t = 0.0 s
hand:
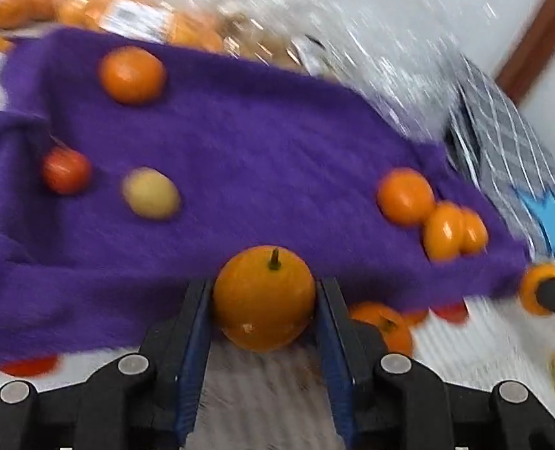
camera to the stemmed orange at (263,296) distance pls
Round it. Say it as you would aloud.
four inches
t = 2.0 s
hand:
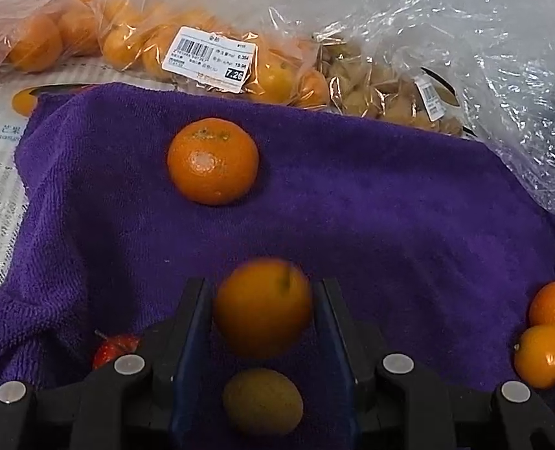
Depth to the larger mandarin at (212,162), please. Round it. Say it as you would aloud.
seven inches
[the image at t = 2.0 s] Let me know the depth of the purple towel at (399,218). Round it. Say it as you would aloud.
nine inches
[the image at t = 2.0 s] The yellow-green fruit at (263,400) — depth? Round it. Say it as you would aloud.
four inches
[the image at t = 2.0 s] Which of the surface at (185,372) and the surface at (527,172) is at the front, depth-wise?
the surface at (185,372)
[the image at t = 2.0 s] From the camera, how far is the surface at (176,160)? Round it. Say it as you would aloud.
seven inches
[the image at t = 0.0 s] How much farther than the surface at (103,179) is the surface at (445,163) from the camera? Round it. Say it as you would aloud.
four inches
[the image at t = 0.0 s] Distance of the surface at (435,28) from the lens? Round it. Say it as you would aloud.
thirteen inches
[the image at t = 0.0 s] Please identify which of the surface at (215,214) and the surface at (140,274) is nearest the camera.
the surface at (140,274)
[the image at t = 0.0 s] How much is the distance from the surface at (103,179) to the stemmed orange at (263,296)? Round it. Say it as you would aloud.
five inches
